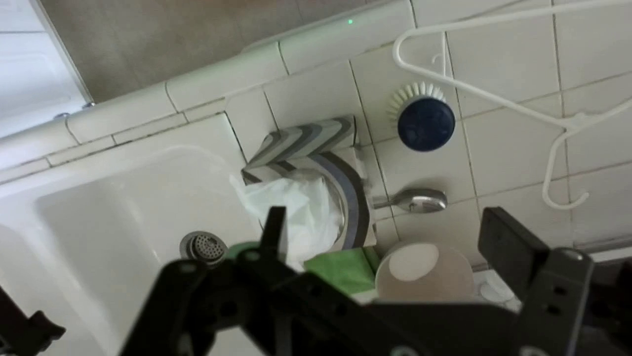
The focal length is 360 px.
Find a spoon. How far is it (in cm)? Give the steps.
Pixel: (419, 200)
Opposite edges: (386, 200), (446, 200)
Span in pixels = 446 - 386 = 60 px
True span ≈ 7.7 cm
Depth = focal length × true span / span in pixels = 360 × 7.7 / 60 = 46.2 cm
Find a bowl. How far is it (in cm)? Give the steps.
Pixel: (445, 271)
Opposite edges: (376, 272), (472, 272)
Span in pixels = 472 - 376 = 96 px
True span ≈ 12.1 cm
Depth = focal length × true span / span in pixels = 360 × 12.1 / 96 = 45.4 cm
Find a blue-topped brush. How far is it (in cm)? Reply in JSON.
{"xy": [426, 124], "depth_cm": 37.3}
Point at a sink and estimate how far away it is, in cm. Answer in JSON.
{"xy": [124, 213], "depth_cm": 74.6}
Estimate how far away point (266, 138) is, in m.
0.451
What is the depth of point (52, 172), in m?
0.527
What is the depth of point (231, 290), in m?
0.112
